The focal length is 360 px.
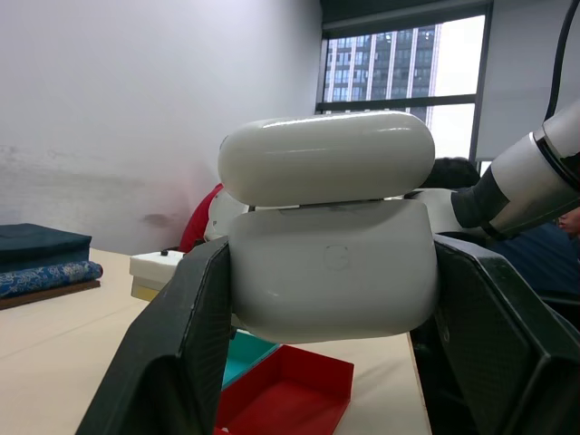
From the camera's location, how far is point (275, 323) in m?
0.09

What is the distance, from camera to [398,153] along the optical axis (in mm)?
80

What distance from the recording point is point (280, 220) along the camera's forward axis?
0.09m

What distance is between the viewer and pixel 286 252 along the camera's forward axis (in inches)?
3.44

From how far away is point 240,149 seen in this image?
8.3 cm

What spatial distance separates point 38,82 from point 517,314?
1.05 metres

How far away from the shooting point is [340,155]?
80 millimetres

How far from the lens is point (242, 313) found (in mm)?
89

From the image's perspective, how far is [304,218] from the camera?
8.9 centimetres

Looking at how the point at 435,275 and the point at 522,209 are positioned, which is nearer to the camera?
the point at 435,275

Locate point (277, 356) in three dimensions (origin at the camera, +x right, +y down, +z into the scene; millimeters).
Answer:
(-7, 134, 343)

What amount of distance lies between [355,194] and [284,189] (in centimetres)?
1.7

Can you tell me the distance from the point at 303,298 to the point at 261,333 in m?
0.01

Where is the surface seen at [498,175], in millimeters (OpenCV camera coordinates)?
(181, -36, 298)

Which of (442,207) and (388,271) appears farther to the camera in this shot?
(442,207)

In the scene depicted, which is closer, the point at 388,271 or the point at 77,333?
the point at 388,271

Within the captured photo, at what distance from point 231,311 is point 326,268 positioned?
2.7 centimetres

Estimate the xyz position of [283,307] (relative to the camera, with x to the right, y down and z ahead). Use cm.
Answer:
(0.0, 2.1, 8.4)

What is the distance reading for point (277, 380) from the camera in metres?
0.34

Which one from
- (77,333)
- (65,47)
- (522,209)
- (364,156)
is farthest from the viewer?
(65,47)

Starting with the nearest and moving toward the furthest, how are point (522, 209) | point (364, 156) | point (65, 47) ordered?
point (364, 156), point (522, 209), point (65, 47)

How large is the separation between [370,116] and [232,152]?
3.3 cm

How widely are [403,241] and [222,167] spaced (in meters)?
0.05
